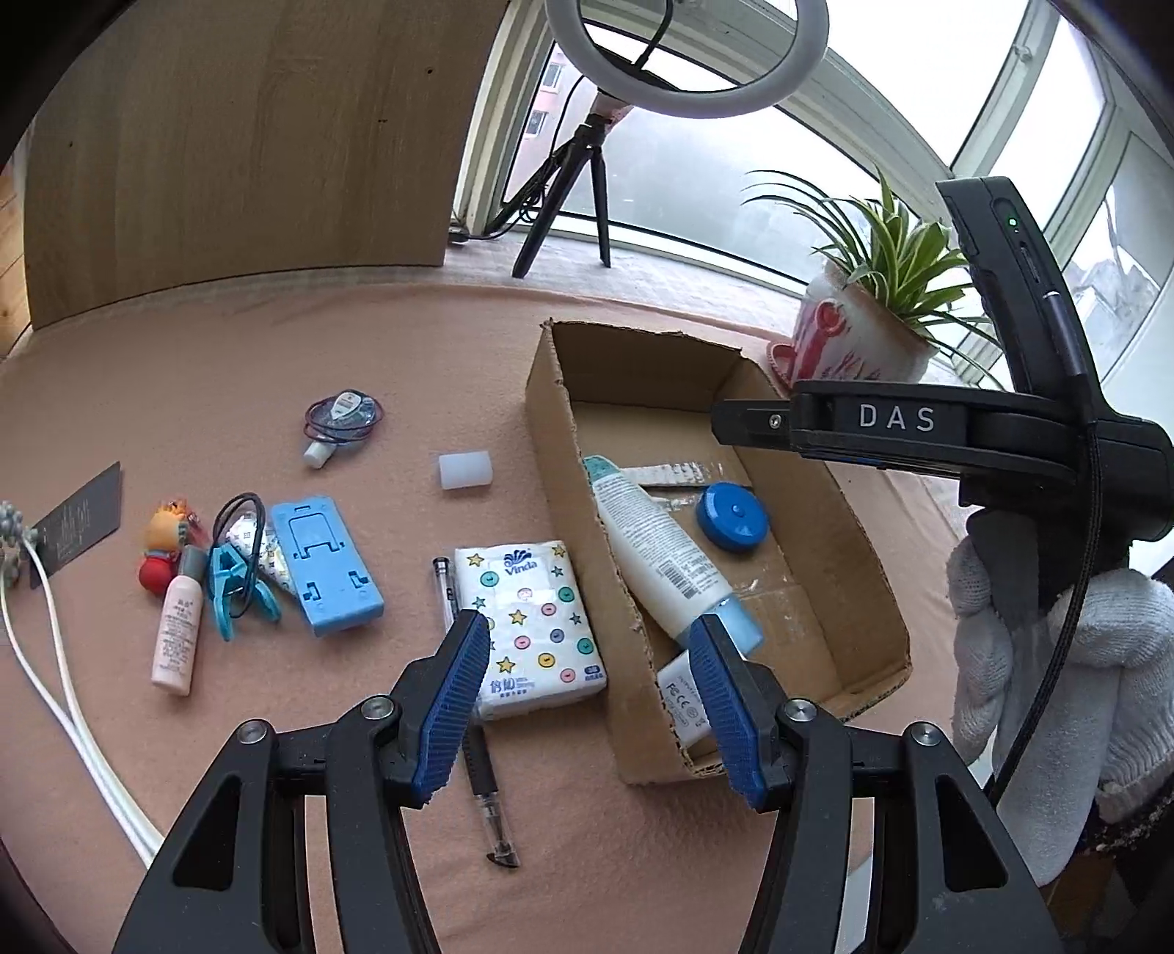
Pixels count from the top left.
Which way along the image's horizontal axis does the blue round disc need to go to meet the blue clip? Reply with left or right.
Answer: left
Quick one: in the image, is the blue phone stand at 322,565 right of the open cardboard box at 547,410 or left of it?
Answer: left
Hey, the place where the white charger at 678,696 is: how would the blue phone stand at 322,565 have to move to get there, in the camera's left/right, up/down and forward/back?
Answer: right: 0.160 m; down: 0.052 m; back: 0.008 m
Does moving the blue clip to where the white cap at 464,470 is mean moving it farther from the camera or closer to the camera?
Answer: farther
Toward which side of the frame must the patterned tissue pack be moved to get to the blue phone stand at 322,565? Say left or right.
Answer: left
As seen in the frame, should the white cap at 464,470 be carried up or down to reach the patterned tissue pack?
Answer: down
If the robot picked up the open cardboard box at 547,410 and carried it to the blue clip, would that object end up farther from the camera or closer to it than where it started?
Answer: closer
